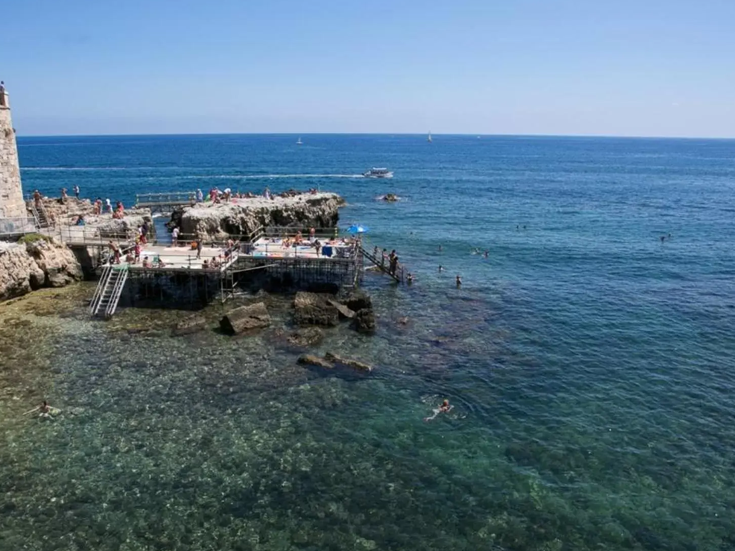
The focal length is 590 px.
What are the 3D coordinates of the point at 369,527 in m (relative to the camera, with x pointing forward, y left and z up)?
(15.78, -0.03, -6.91)

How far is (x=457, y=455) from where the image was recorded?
1953 cm

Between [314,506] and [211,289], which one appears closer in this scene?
[314,506]

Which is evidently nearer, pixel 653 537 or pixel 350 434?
pixel 653 537

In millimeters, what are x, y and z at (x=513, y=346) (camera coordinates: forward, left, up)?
(29885, -7174, -3590)

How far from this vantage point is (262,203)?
5611 centimetres

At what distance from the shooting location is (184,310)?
3355cm

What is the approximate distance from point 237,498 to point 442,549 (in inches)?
235

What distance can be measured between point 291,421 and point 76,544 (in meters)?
8.42

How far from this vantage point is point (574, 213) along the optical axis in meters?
80.6

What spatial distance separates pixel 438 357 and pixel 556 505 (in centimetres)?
1127

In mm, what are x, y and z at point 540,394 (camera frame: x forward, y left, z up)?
(24363, -6954, -4886)

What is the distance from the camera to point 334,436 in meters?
20.2

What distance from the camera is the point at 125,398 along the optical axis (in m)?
22.1

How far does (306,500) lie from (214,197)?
42988 millimetres

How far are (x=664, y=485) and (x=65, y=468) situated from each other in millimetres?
18551

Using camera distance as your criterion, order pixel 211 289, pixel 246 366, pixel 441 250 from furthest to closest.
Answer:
pixel 441 250
pixel 211 289
pixel 246 366

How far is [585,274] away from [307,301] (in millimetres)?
24088

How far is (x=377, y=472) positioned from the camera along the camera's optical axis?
18.3 metres

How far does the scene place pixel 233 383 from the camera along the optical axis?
78.6 feet

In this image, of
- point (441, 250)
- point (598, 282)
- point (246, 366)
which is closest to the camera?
point (246, 366)

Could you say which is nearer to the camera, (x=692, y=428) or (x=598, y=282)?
(x=692, y=428)

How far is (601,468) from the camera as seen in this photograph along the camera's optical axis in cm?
1924
